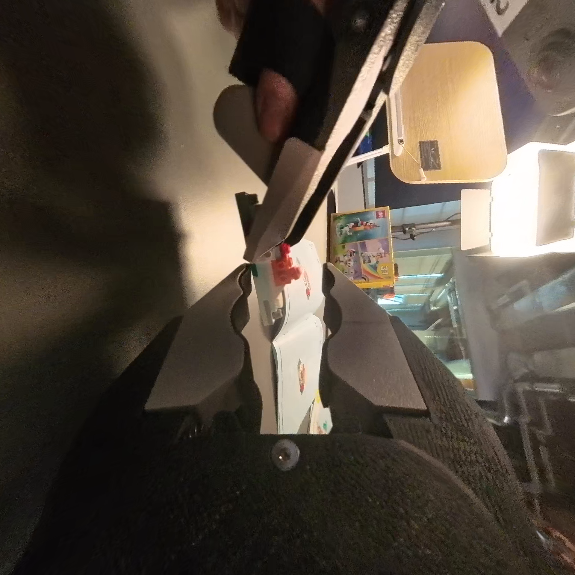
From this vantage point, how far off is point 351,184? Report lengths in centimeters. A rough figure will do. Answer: 388
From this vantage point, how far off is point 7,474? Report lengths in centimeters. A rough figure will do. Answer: 7
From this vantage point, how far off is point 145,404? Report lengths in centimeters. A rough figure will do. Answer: 6
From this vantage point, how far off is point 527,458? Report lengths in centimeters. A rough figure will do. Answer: 351
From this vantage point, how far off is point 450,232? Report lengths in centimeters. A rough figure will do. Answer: 497
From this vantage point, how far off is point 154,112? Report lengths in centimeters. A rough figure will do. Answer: 12
